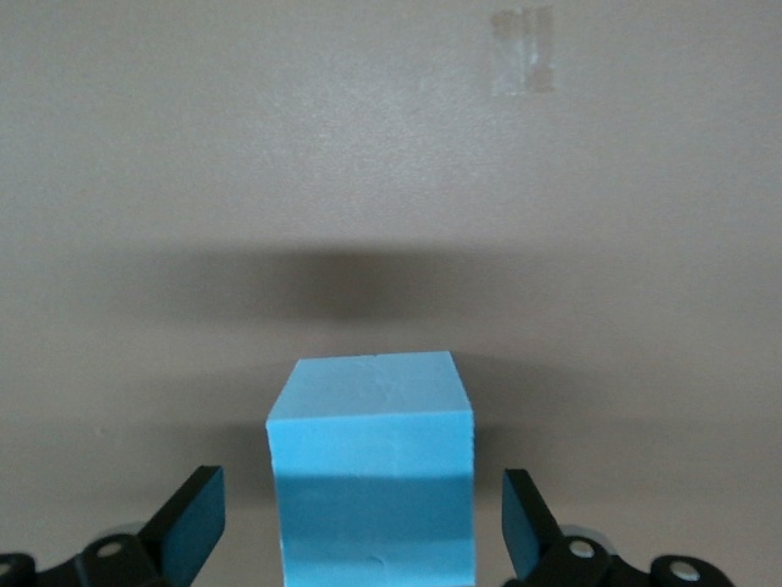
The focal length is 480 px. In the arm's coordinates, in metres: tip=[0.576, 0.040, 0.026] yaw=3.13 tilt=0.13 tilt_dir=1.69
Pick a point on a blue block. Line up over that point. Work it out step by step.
Blue block: pixel (370, 433)
Where the gripper would land: (365, 478)
Gap right in the picture ≈ 0.003 m
Gap up in the picture ≈ 0.028 m
Picture right, in the arm's axes = (cos(yaw), sin(yaw)) = (cos(3.13), sin(3.13)) = (-1.000, 0.012)
Picture up, in the arm's axes = (-sin(yaw), cos(yaw)) = (-0.012, -1.000)
Move = gap right × picture right + gap up × picture up = 0.003 × (-1.000, 0.012) + 0.028 × (-0.012, -1.000) = (-0.003, -0.028) m
Goal = tip + move = (0.576, 0.040) + (-0.003, -0.028) = (0.573, 0.012) m
Length of the move = √((-0.003)² + (-0.028)²) = 0.028 m
Already lined up (within 0.02 m)? 0.028 ≥ 0.02, so no
